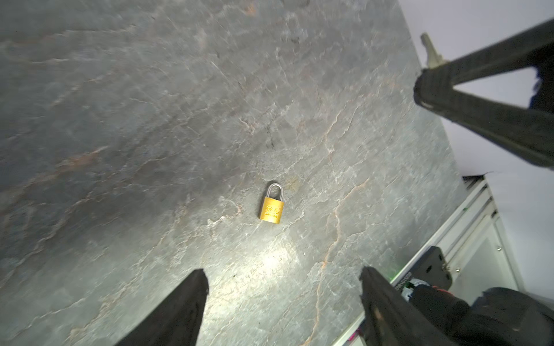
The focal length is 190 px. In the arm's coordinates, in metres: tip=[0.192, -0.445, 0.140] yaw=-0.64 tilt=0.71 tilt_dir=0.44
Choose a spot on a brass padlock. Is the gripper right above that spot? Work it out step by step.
Brass padlock: at (272, 209)
Where the gripper would land: (233, 238)
Gap right in the picture ≈ 0.040 m
Gap up in the picture ≈ 0.028 m
Picture right, in the arm's axes = (cos(yaw), sin(yaw)) = (cos(-0.64), sin(-0.64)) = (0.802, -0.597)
Picture up, in the arm's axes = (-sin(yaw), cos(yaw)) = (0.597, 0.802)
Move = gap right × picture right + gap up × picture up = 0.040 × (0.802, -0.597) + 0.028 × (0.597, 0.802) = (0.049, -0.001) m
Goal = tip + move = (0.192, -0.445) + (0.049, -0.001) = (0.241, -0.446) m
Length of the move = √(0.049² + (-0.001)²) = 0.049 m
Lined up (within 0.02 m)? 0.049 ≥ 0.02, so no
